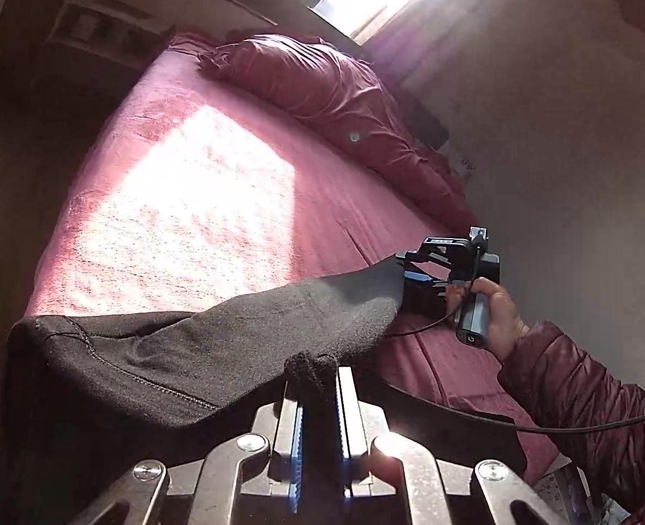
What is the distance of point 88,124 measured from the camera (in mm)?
1033

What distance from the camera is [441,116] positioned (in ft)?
7.00

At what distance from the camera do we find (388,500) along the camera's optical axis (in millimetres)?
59

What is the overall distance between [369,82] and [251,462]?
1.51 m

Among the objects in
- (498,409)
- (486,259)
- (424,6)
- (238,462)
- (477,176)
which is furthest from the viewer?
(477,176)

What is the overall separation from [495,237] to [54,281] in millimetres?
2476

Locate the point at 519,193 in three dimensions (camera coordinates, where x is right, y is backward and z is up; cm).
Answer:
(140.6, -210.3, 51.2)

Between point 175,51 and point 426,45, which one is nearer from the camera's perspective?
point 175,51

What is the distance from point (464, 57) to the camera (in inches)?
70.67

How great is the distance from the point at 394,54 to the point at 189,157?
1.76 metres

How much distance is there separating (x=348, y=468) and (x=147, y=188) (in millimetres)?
410

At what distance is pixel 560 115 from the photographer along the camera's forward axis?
1853mm

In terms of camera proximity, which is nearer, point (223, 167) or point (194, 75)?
point (223, 167)

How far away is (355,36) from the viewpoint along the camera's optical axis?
162.1 centimetres

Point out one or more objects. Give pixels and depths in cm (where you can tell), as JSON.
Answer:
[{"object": "black pants", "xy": [195, 358]}, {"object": "pink-covered bed", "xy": [195, 211], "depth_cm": 41.7}]

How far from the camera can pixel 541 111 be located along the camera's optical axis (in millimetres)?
1971

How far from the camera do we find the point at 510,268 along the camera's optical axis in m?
2.07

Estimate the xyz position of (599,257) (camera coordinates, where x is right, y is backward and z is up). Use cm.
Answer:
(172.1, -158.3, 6.6)
